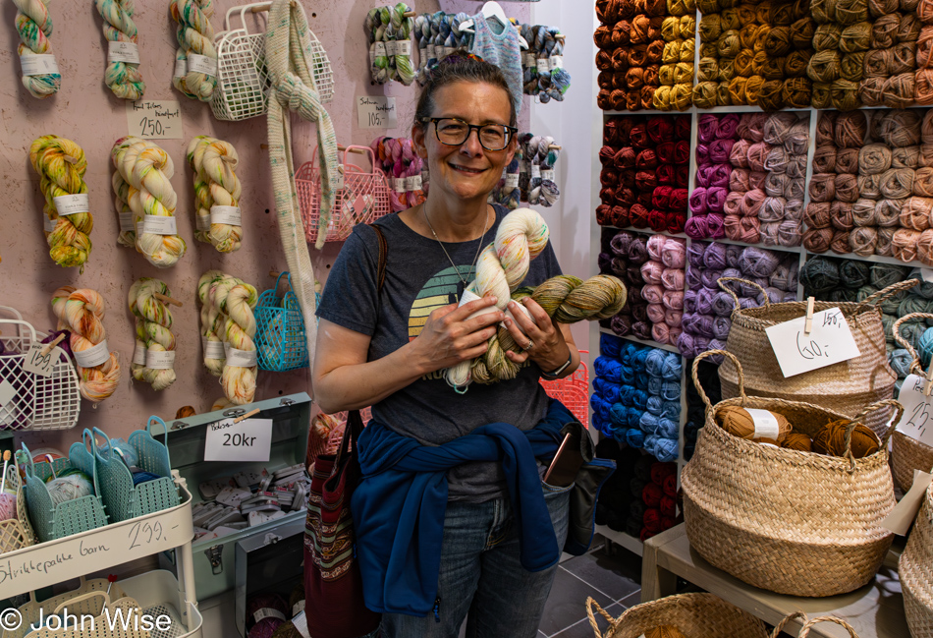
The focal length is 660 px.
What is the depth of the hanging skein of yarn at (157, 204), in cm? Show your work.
Edge pixels: (144, 140), (163, 267)
Real span: about 36.4 cm
Span in pixels = sqrt((163 - 144)^2 + (267 - 140)^2) = 128 px
Distance from the camera = focal length * real span / span in pixels = 660 * 36.4 / 128 = 187.7 cm
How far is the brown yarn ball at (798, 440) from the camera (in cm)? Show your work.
Edge pixels: (781, 442), (812, 446)
Real span: about 5.3 cm
Span in pixels = sqrt((812 - 781)^2 + (446 - 442)^2) = 31 px
Distance from the camera = focal length * real span / span in pixels = 660 * 5.3 / 31 = 112.8 cm
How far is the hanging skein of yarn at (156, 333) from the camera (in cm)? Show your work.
Edge pixels: (153, 278), (153, 388)
Real span: about 33.8 cm
Span in pixels = 388 - 278 = 110 px
Distance from the camera = focal length * real span / span in pixels = 660 * 33.8 / 110 = 202.8 cm
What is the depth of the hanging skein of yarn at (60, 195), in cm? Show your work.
Edge pixels: (52, 134), (82, 272)
Real span: about 38.0 cm
Span in pixels = sqrt((82 - 52)^2 + (272 - 134)^2) = 141 px
Distance from the camera = focal length * real span / span in pixels = 660 * 38.0 / 141 = 177.9 cm
